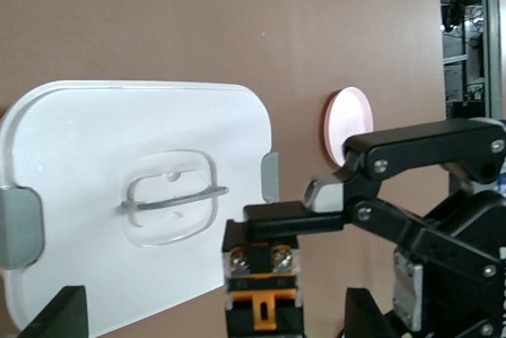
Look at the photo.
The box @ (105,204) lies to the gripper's left.
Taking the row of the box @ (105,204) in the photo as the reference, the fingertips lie below it.
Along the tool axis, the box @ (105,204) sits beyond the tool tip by 24.1 cm.
